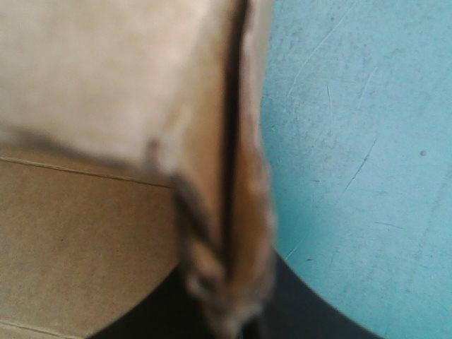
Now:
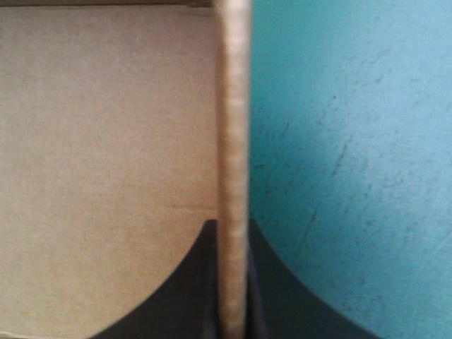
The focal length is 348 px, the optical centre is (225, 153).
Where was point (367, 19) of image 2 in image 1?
out of view
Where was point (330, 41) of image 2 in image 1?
out of view
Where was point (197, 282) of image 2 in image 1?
on the gripper
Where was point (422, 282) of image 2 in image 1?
[306, 76]
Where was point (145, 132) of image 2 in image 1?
out of view
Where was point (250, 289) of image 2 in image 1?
on the gripper
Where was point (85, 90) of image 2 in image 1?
out of view
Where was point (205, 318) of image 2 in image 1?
on the gripper
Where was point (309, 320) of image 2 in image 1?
on the gripper
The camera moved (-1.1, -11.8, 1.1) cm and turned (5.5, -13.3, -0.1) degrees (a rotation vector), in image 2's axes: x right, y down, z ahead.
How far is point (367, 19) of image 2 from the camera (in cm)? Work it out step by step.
Same point in image 1: out of view, so can't triangulate
Depth by eye ≈ 27.4 cm
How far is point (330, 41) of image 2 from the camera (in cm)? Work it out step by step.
Same point in image 1: out of view, so can't triangulate
Depth by eye ≈ 28.2 cm
